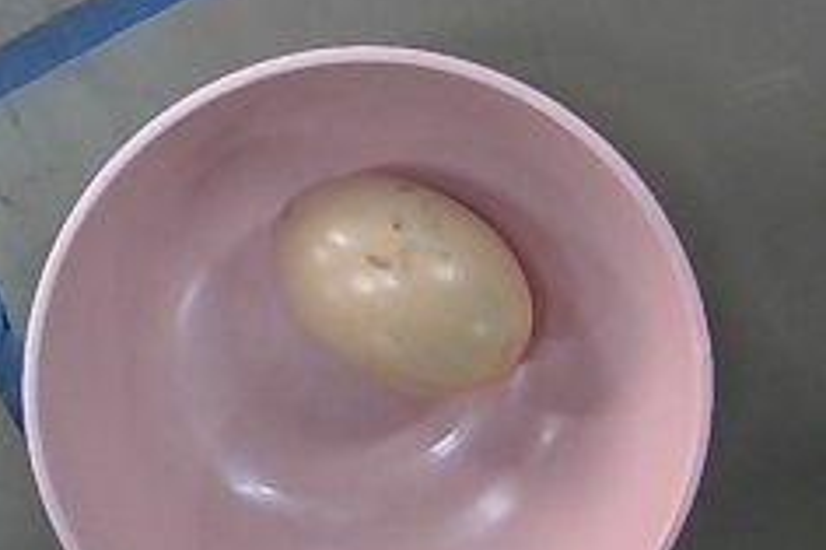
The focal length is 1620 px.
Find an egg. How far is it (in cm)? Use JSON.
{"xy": [393, 271], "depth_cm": 30.3}
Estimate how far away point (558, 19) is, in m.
0.322
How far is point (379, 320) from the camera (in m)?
0.304
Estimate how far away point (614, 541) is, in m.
0.305
